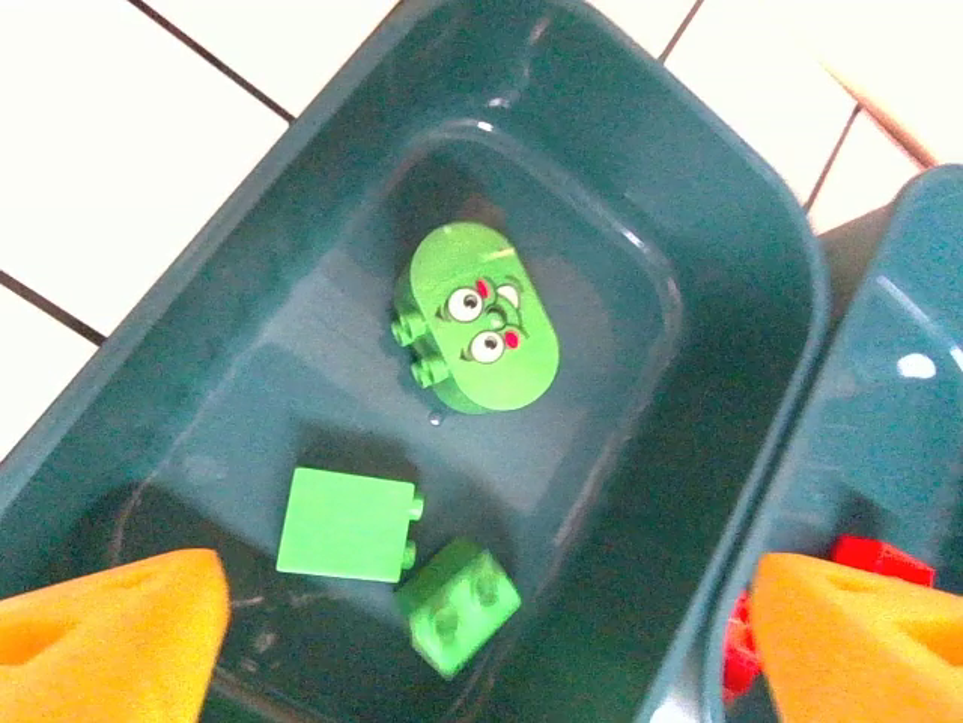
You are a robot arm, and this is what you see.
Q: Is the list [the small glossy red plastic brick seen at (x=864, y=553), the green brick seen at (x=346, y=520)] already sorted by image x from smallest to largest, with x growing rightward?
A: no
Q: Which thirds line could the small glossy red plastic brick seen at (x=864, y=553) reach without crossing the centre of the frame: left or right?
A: right
